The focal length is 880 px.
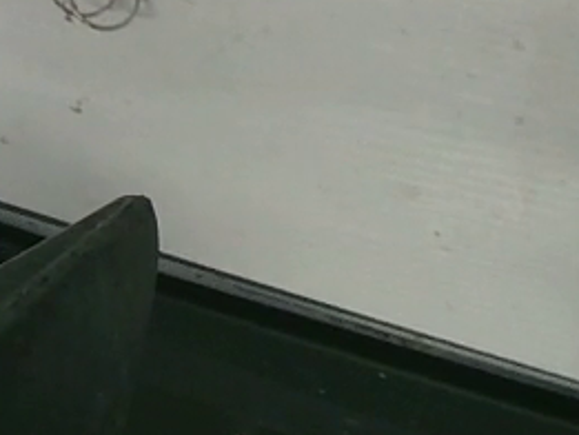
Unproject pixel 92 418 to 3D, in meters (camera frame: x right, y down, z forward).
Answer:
(-0.025, 0.026, 0.121)

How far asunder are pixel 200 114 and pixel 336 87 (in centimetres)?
5.9

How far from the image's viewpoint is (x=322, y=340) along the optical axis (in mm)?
377

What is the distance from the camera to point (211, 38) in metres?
0.301

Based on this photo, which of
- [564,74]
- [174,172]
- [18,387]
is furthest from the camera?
[174,172]

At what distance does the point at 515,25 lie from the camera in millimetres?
248

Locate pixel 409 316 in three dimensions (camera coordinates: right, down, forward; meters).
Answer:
(0.047, 0.038, 0.344)

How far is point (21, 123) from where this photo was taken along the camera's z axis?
37.1 cm

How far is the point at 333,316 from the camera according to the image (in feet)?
1.192

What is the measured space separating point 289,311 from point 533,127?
0.482 feet

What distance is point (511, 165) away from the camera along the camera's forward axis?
27.9 centimetres

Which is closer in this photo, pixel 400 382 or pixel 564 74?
pixel 564 74

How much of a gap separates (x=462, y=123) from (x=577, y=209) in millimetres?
47

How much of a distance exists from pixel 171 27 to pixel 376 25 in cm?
7.7

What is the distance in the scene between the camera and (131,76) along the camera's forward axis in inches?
12.90

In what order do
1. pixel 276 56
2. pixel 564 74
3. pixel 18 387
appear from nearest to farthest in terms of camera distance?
pixel 18 387 < pixel 564 74 < pixel 276 56

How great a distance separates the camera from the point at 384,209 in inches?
12.41

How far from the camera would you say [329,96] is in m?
0.294

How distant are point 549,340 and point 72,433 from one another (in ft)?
0.789

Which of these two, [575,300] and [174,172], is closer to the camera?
[575,300]

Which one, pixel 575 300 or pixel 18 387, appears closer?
pixel 18 387

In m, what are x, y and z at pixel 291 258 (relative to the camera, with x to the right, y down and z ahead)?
(0.002, 0.015, 0.353)

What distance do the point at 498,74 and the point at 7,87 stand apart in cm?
20.4
